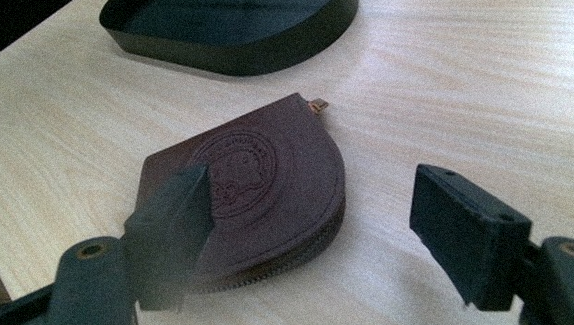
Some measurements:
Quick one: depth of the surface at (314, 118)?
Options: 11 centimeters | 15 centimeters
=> 15 centimeters
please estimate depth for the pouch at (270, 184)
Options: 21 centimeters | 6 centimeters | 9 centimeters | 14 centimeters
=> 14 centimeters
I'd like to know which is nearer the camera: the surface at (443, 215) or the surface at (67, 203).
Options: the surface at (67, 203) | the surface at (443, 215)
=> the surface at (443, 215)
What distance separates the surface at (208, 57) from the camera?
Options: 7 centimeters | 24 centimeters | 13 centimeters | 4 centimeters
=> 24 centimeters
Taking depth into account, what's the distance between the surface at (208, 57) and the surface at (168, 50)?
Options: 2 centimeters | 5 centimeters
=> 5 centimeters
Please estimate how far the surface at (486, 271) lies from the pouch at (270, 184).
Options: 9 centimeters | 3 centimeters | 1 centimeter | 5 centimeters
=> 9 centimeters
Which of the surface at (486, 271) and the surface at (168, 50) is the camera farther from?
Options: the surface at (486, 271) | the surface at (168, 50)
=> the surface at (168, 50)
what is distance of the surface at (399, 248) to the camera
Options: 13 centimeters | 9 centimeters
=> 13 centimeters
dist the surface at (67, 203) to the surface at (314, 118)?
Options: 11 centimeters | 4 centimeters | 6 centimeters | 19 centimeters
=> 19 centimeters
